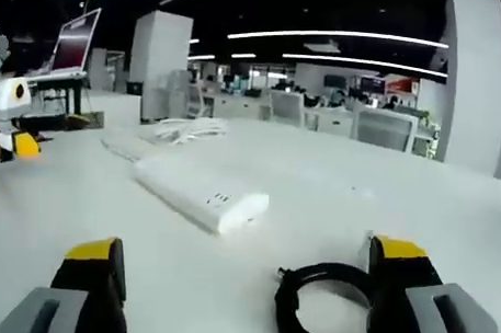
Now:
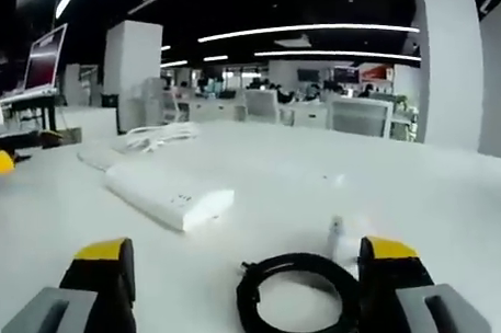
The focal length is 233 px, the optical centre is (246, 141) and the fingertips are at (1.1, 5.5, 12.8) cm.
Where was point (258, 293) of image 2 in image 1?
[297, 300]
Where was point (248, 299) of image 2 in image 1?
[286, 306]
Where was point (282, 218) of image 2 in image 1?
[315, 226]
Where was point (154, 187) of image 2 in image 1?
[185, 184]
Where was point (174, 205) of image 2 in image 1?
[211, 205]
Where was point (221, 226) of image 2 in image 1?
[256, 229]
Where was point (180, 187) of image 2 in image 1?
[214, 186]
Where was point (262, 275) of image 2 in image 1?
[299, 283]
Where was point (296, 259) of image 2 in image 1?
[330, 268]
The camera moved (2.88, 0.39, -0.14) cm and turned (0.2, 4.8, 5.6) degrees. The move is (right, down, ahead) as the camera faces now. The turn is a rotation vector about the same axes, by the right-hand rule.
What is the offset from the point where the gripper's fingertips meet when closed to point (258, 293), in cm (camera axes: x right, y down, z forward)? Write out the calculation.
Same point in image 1: (297, 300)
Lens distortion: too large to triangulate
Estimated depth ≈ 13.8 cm
Right of the camera ≈ 0.8 cm
Down from the camera ≈ 10.7 cm
From the fingertips = (right, down, depth) − fingertips = (0.8, 10.7, 13.8) − (1.1, 5.5, 12.8) = (-0.3, 5.2, 1.0) cm
Between the fingers? no
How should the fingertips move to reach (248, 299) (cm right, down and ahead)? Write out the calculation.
Same point in image 1: (286, 306)
Lens distortion: too large to triangulate
Estimated depth ≈ 13.0 cm
Right of the camera ≈ 0.1 cm
Down from the camera ≈ 10.7 cm
From the fingertips = (right, down, depth) − fingertips = (0.1, 10.7, 13.0) − (1.1, 5.5, 12.8) = (-1.0, 5.2, 0.2) cm
Between the fingers? no
